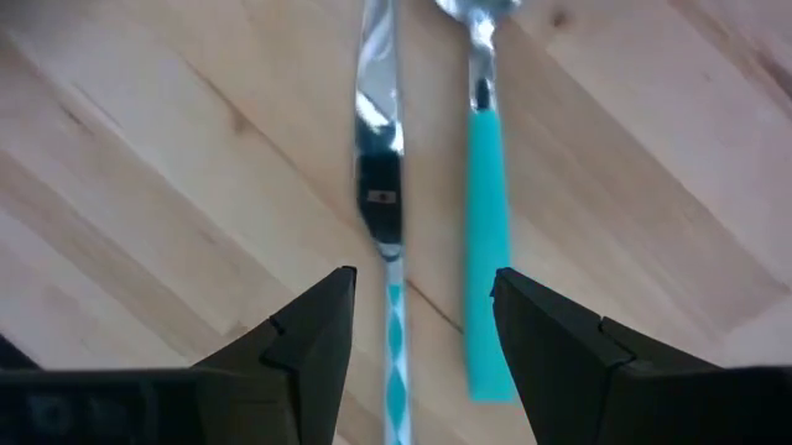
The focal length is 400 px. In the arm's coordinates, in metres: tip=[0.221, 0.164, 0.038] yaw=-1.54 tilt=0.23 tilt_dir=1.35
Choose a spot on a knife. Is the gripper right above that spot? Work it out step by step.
Knife: at (381, 186)
Going straight down, the gripper lands at: (448, 229)
Offset right in the image ≈ -0.025 m
Offset up in the image ≈ 0.017 m
Image right, in the arm's axes = (cos(yaw), sin(yaw)) = (cos(-1.54), sin(-1.54)) = (0.031, -1.000)
Image up, in the arm's axes = (-sin(yaw), cos(yaw)) = (1.000, 0.031)
Move = offset right × image right + offset up × image up = -0.025 × (0.031, -1.000) + 0.017 × (1.000, 0.031) = (0.016, 0.026) m
New position = tip + move = (0.221, 0.164) + (0.016, 0.026) = (0.237, 0.190) m
Distance to move = √(0.016² + 0.026²) = 0.031 m
Lined up (within 0.02 m)? 0.031 ≥ 0.02, so no
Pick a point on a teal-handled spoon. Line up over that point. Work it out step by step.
Teal-handled spoon: at (489, 249)
Going straight down, the gripper lands at: (448, 229)
Offset right in the image ≈ 0.016 m
Offset up in the image ≈ -0.003 m
Image right, in the arm's axes = (cos(yaw), sin(yaw)) = (cos(-1.54), sin(-1.54)) = (0.031, -1.000)
Image up, in the arm's axes = (-sin(yaw), cos(yaw)) = (1.000, 0.031)
Move = offset right × image right + offset up × image up = 0.016 × (0.031, -1.000) + (-0.003) × (1.000, 0.031) = (-0.003, -0.016) m
New position = tip + move = (0.221, 0.164) + (-0.003, -0.016) = (0.218, 0.148) m
Distance to move = √((-0.003)² + (-0.016)²) = 0.016 m
Lined up before moving (within 0.02 m)? 0.016 < 0.02, so yes
